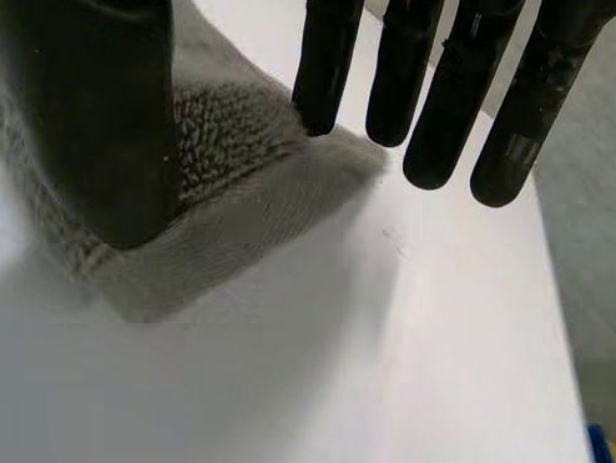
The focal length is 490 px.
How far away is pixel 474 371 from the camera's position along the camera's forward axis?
230 millimetres

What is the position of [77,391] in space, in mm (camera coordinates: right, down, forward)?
(-55, 38, 122)

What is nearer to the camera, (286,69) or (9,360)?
(9,360)

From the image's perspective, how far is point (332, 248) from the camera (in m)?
0.220

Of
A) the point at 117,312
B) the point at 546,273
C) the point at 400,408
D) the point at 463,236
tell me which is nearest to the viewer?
the point at 117,312

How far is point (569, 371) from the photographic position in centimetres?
29.5

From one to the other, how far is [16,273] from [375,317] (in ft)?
0.435

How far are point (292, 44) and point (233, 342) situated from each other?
0.927 ft

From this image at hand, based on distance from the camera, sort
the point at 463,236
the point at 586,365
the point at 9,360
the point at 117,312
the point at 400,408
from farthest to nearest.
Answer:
the point at 586,365 → the point at 463,236 → the point at 400,408 → the point at 117,312 → the point at 9,360

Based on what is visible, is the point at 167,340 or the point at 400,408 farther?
the point at 400,408

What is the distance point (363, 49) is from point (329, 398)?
386 millimetres

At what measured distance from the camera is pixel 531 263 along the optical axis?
1.208 feet

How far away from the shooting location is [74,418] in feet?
0.386

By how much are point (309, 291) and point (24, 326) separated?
99mm

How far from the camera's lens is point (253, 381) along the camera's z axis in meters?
0.153

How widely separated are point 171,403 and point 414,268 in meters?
0.153

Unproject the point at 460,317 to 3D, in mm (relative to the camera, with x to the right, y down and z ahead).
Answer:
(80, 45, 253)

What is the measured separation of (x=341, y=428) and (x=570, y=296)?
2.174ft

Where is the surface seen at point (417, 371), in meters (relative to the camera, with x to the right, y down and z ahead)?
(0.046, 0.058, 0.204)

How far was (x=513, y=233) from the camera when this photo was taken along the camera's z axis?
382 mm

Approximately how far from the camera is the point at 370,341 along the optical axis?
0.198 m

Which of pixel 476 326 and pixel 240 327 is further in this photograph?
pixel 476 326

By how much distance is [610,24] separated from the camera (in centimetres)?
51.8
